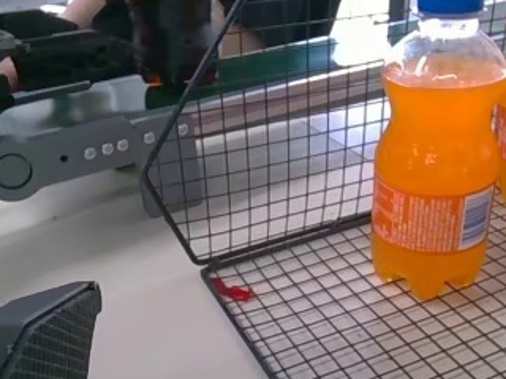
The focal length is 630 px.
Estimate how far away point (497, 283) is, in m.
0.348
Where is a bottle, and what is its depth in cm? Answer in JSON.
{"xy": [445, 73], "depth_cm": 28.3}
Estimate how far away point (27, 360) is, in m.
0.072
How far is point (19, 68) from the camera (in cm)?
36.7
